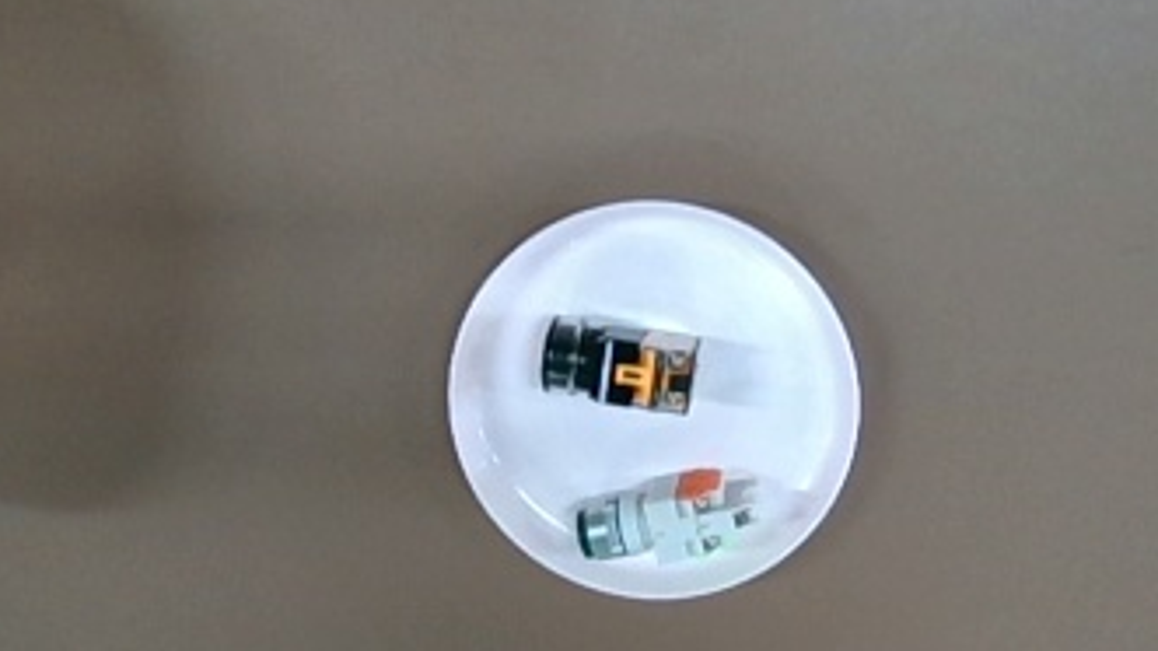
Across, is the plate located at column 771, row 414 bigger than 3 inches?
Yes
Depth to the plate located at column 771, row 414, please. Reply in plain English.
The plate located at column 771, row 414 sits 61.3 centimetres from the camera.
